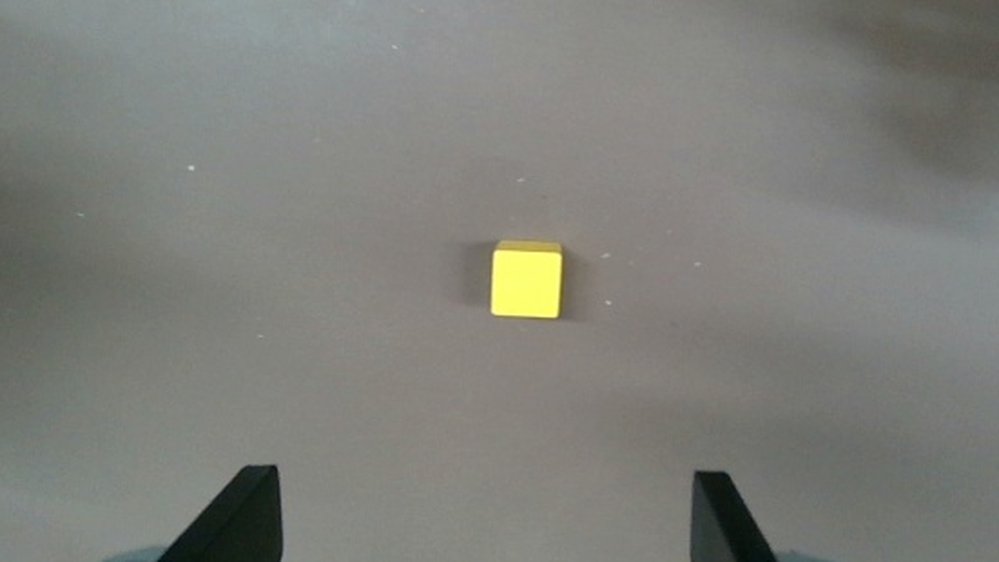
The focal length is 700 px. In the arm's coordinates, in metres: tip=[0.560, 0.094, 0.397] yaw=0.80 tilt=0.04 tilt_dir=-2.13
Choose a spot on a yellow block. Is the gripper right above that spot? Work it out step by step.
Yellow block: at (528, 267)
Where the gripper would land: (541, 254)
Error right in the image ≈ -0.009 m
Error up in the image ≈ -0.009 m
Image right, in the arm's axes = (cos(yaw), sin(yaw)) = (cos(0.80), sin(0.80)) = (0.697, 0.717)
Image up, in the arm's axes = (-sin(yaw), cos(yaw)) = (-0.717, 0.697)
Move = error right * image right + error up * image up = -0.009 * (0.697, 0.717) + (-0.009) * (-0.717, 0.697) = (0.000, -0.013) m
Goal = tip + move = (0.560, 0.094) + (0.000, -0.013) = (0.560, 0.081) m
Length of the move = sqrt(0.000^2 + (-0.013)^2) = 0.013 m
Lined up (within 0.02 m)? 0.013 < 0.02, so yes
